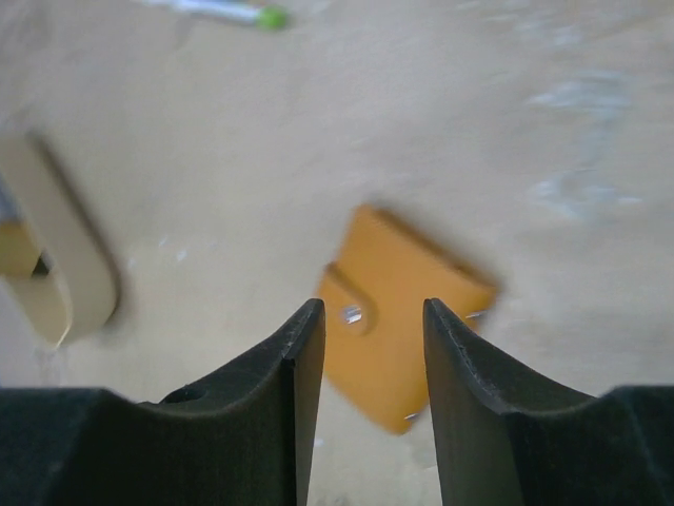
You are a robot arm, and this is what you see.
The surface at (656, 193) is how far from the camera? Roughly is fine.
0.16 m.
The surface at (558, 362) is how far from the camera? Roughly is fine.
0.20 m.
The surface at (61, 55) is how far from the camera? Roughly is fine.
0.37 m.
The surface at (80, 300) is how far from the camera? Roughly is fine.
0.37 m.
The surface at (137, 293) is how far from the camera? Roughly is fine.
0.39 m.
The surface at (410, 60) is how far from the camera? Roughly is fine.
0.21 m.
